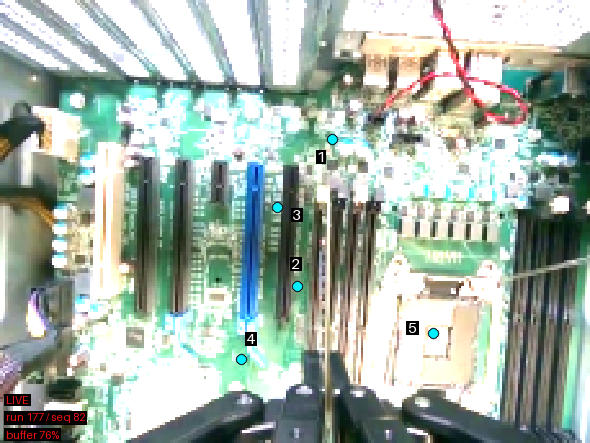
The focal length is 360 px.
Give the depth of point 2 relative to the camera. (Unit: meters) 0.219 m
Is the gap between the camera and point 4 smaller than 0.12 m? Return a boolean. false
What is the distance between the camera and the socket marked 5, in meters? 0.223 m
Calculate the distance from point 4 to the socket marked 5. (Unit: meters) 0.119 m
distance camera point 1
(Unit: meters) 0.216 m
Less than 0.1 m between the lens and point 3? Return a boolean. false
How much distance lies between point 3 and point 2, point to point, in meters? 0.048 m
